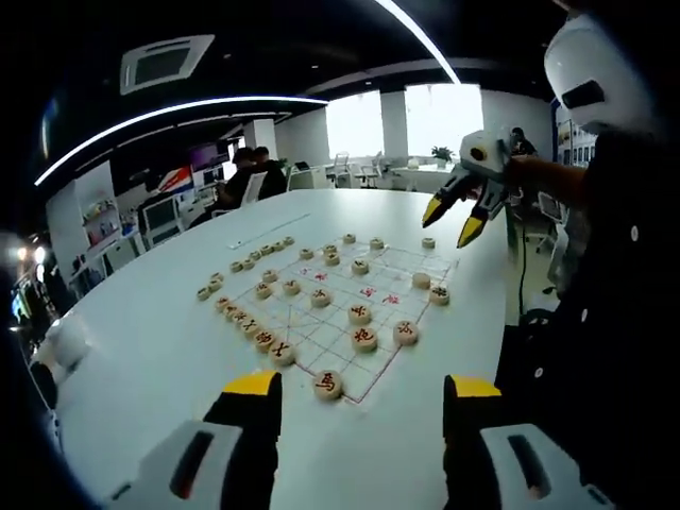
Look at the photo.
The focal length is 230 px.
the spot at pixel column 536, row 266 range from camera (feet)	5.4
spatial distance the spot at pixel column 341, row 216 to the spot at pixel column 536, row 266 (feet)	6.7
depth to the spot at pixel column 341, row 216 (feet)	2.1
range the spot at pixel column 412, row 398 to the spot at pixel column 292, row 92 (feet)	18.1
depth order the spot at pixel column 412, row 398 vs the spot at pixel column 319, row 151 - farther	spot at pixel column 319, row 151
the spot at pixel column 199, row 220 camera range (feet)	5.9
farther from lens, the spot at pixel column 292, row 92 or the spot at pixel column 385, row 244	spot at pixel column 292, row 92
